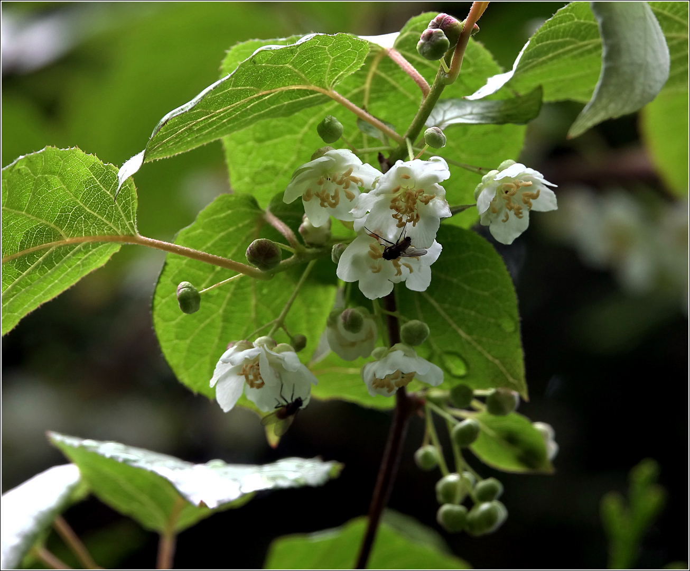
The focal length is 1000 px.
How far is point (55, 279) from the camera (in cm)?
19.9
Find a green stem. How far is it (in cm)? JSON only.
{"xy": [291, 299], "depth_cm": 19.2}
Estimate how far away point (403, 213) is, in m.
0.179
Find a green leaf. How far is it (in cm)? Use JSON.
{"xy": [384, 101], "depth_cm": 22.1}
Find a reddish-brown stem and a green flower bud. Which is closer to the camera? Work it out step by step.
Reddish-brown stem: at (409, 70), depth ≈ 19.6 cm
Green flower bud: at (486, 518), depth ≈ 22.6 cm
Compare the depths: 19.6 < 22.6
Closer to the camera: reddish-brown stem
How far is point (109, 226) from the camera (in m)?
0.194
